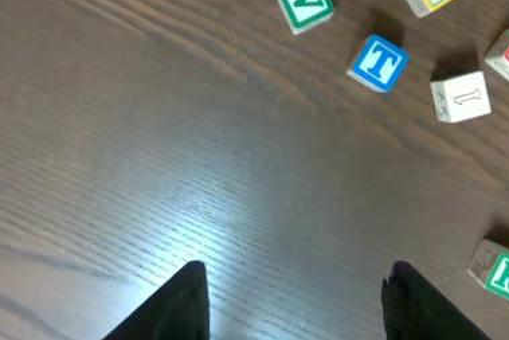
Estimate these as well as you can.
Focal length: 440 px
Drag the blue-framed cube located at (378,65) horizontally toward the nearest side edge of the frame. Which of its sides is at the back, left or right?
left
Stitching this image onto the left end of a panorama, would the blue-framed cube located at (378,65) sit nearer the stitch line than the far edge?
yes
